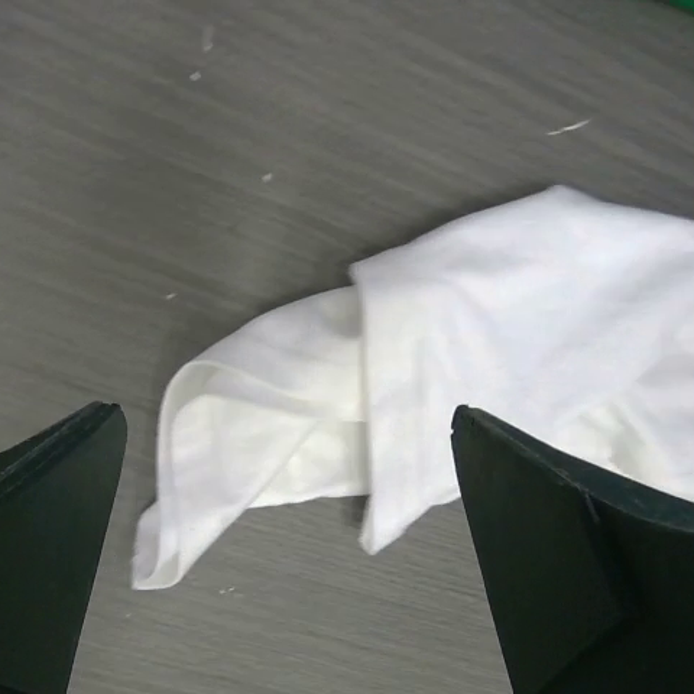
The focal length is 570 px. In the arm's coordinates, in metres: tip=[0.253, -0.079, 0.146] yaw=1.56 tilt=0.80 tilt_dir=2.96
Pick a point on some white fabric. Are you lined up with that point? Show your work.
White fabric: at (599, 324)
Where the gripper would land, going straight down: (248, 370)
Offset right in the picture ≈ 0.173 m
Offset up in the picture ≈ 0.019 m
Picture right, in the arm's axes = (cos(yaw), sin(yaw)) = (cos(1.56), sin(1.56)) = (0.011, 1.000)
Picture up, in the arm's axes = (-sin(yaw), cos(yaw)) = (-1.000, 0.011)
Move = offset right × picture right + offset up × picture up = 0.173 × (0.011, 1.000) + 0.019 × (-1.000, 0.011) = (-0.017, 0.173) m
Target = tip + move = (0.253, -0.079) + (-0.017, 0.173) = (0.236, 0.094) m
Distance to move = √((-0.017)² + 0.173²) = 0.174 m
Lined up (within 0.02 m)? 0.174 ≥ 0.02, so no
